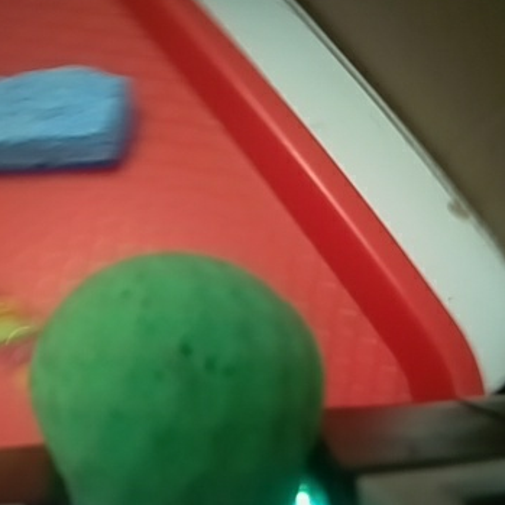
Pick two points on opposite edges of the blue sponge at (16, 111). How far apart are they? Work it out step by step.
Physical span: about 3.0 cm
Opposite edges: (15, 76), (20, 169)
Span in the image = sqrt((20 - 15)^2 + (169 - 76)^2) = 93 px
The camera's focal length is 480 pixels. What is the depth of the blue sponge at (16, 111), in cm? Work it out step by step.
Depth = focal length * physical span / span in the image = 480 * 3.0 / 93 = 15.5 cm
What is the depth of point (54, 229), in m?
0.162
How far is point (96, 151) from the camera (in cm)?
15.5
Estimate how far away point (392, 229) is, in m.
0.168
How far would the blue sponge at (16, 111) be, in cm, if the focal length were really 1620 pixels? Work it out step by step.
Depth = focal length * physical span / span in the image = 1620 * 3.0 / 93 = 52.3 cm
